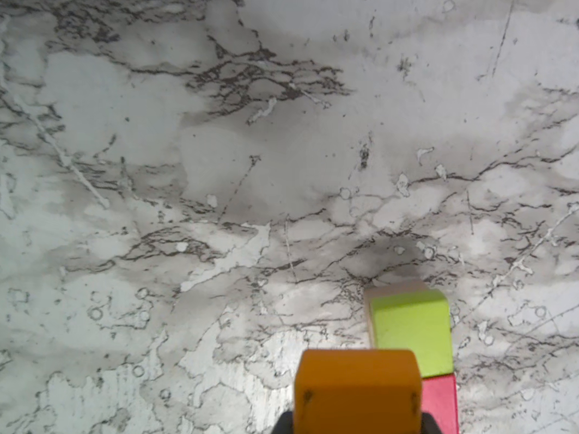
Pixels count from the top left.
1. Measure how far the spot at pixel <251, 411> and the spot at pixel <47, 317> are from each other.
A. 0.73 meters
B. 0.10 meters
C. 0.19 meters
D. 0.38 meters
B
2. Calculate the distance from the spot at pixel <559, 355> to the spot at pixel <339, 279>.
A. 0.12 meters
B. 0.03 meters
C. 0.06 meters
A
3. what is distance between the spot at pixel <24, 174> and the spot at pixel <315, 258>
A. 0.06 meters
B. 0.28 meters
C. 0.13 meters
C
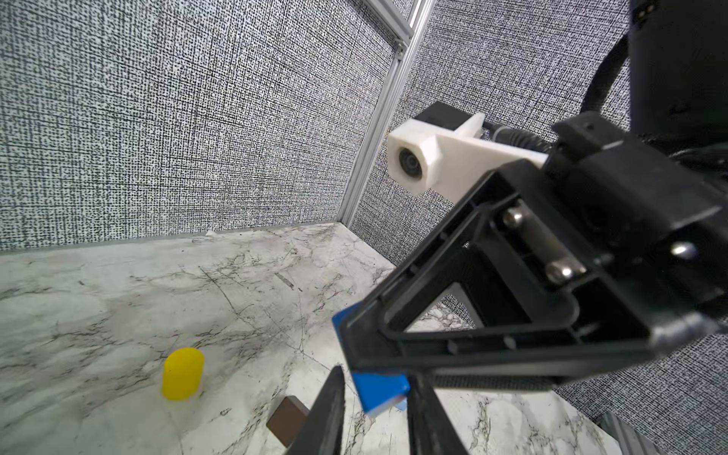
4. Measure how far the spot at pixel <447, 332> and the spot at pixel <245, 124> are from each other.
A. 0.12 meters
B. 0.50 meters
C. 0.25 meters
B
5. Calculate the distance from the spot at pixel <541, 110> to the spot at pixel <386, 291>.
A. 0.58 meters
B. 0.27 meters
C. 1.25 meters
A
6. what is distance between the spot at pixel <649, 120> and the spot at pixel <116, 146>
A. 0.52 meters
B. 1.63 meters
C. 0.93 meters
A
